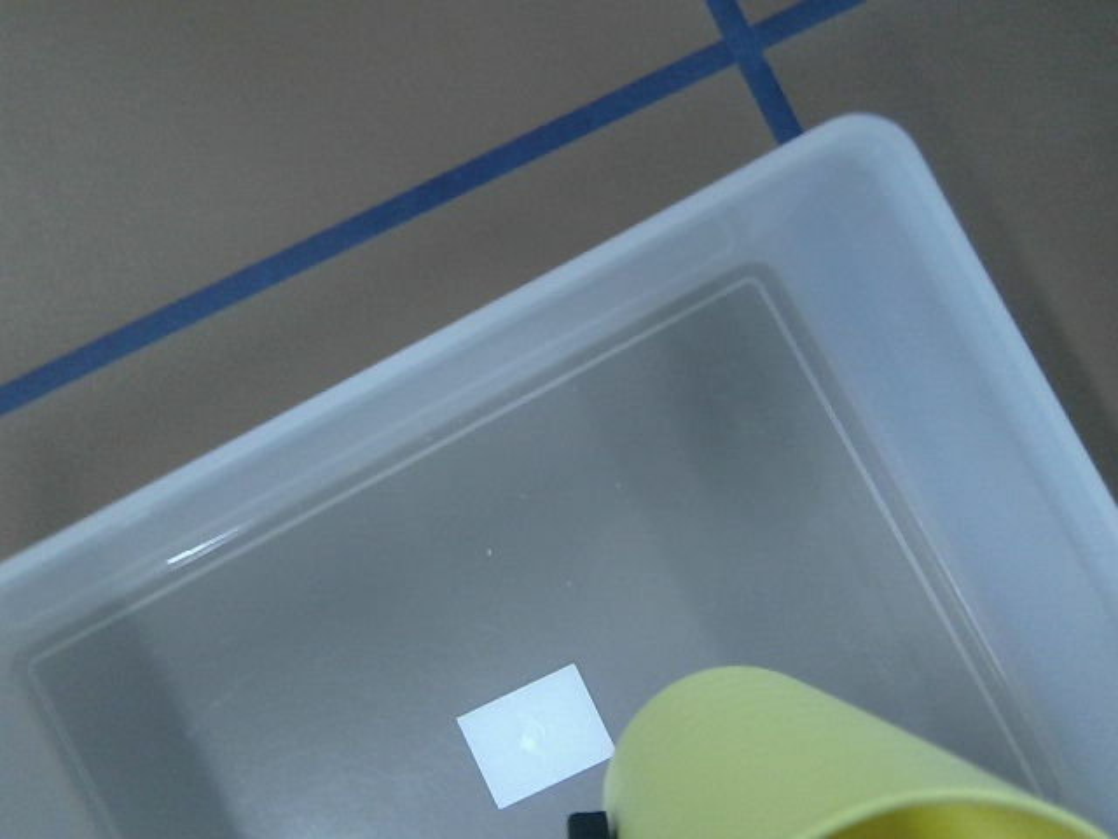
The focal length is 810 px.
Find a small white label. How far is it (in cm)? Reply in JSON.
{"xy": [537, 734], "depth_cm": 28.0}
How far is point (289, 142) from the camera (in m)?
0.29
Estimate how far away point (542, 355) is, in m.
0.28
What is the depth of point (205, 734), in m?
0.28
